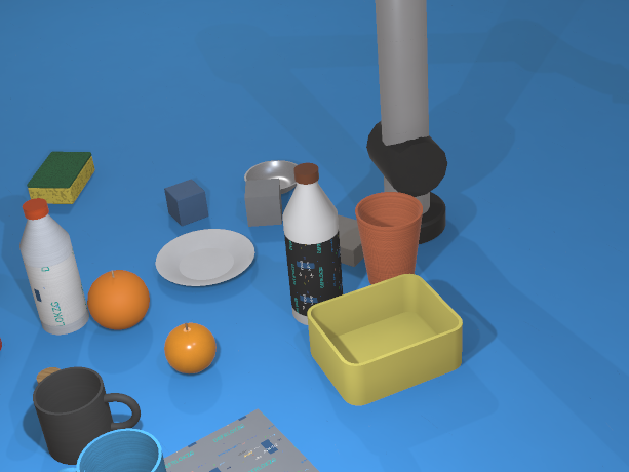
depth of the block at [263, 202]: 1.46 meters.
sensor-to-bin at [383, 331] distance: 1.25 meters.
the spot at [213, 53] compared to the cup at [389, 243], nearer: The cup at [389, 243].
the spot at [531, 134] distance to camera: 1.66 meters.
distance camera to the spot at [214, 180]: 1.61 meters.
range offset the spot at [267, 200] behind the spot at [325, 350]: 0.29 meters.
depth of the spot at [77, 164]: 1.61 meters.
lens-to-spot at [193, 341] distance: 1.18 meters.
